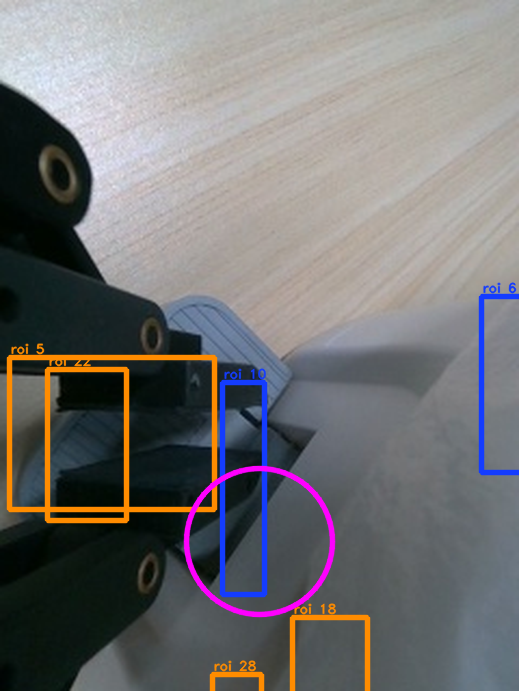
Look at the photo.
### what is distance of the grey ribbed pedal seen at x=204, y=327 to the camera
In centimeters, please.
10.0 centimeters from the camera.

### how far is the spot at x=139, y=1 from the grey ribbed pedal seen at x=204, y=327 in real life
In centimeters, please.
Approximately 8.3 centimeters.

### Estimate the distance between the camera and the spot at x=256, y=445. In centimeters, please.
Roughly 10.7 centimeters.

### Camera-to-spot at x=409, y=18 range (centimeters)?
Approximately 16.4 centimeters.

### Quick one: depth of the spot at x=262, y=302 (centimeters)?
Looks like 13.5 centimeters.

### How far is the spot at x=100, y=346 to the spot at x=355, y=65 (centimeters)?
Approximately 13.8 centimeters.

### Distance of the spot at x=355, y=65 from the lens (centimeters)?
It's roughly 15.2 centimeters from the lens.

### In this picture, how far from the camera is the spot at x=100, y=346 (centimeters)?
5.8 centimeters, roughly.

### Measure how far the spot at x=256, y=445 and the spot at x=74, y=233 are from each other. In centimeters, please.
About 6.2 centimeters.

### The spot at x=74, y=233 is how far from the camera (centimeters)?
About 6.4 centimeters from the camera.

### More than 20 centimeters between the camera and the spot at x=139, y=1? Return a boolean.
False

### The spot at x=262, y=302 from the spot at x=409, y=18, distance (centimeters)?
Roughly 11.3 centimeters.

